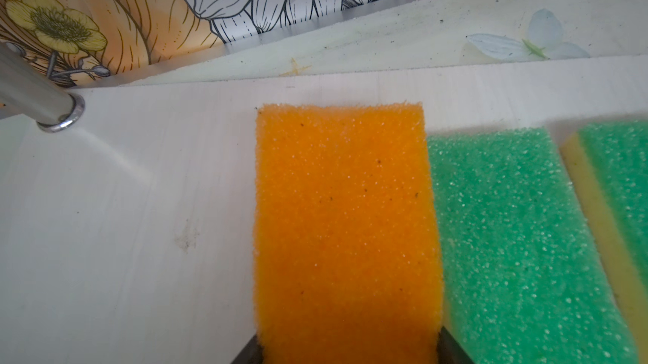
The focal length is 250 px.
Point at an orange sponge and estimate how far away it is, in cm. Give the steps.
Position in the image: (348, 268)
Edges: (254, 268), (441, 267)
Apparent span = √((441 - 254)² + (268 - 267)²) = 187 px
Real span ≈ 6.6 cm
Depth = focal length · real span / apparent span = 250 · 6.6 / 187 = 8.8 cm
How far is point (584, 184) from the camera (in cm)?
13.4
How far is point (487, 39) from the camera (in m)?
0.28
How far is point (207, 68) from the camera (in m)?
0.28
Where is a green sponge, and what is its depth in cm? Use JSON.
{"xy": [533, 319], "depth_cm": 10.2}
